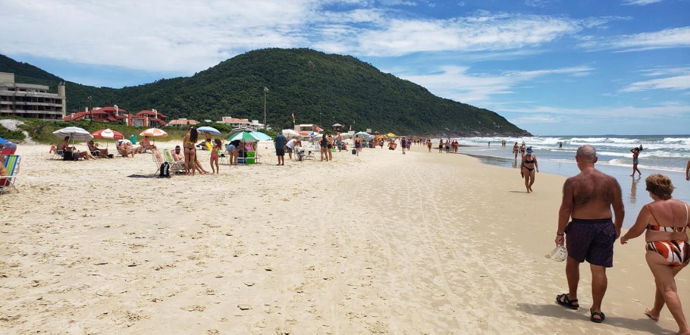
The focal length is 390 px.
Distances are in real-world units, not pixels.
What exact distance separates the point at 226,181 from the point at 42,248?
6.20m

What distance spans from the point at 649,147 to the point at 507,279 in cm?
5182

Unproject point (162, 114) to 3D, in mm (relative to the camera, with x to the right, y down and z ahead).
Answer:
(-33404, -9622, 70688)

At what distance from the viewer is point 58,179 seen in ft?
33.1

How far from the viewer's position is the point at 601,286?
3.19 meters

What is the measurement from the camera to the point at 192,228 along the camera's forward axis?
562cm

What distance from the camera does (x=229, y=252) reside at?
15.2 feet

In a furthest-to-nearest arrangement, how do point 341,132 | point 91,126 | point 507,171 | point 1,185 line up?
1. point 341,132
2. point 91,126
3. point 507,171
4. point 1,185

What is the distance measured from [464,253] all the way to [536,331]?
77.5 inches

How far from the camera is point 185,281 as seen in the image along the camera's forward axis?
12.2 ft

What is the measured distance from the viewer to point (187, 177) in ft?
37.2

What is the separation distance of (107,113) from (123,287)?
71794 millimetres

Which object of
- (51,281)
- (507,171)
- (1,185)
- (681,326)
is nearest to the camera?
(681,326)

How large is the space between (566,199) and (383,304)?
181cm

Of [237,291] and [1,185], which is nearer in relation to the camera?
[237,291]

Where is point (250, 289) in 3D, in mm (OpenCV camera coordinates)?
(-880, 1135, 3590)

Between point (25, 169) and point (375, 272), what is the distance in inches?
509

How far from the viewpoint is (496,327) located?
3.08 m

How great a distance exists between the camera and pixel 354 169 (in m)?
15.7

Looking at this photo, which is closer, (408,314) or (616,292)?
(408,314)

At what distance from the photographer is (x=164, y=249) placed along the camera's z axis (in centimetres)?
461

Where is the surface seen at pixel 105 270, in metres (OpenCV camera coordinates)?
(-2.41, 1.03, 3.88)

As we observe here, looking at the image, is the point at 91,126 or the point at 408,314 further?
the point at 91,126
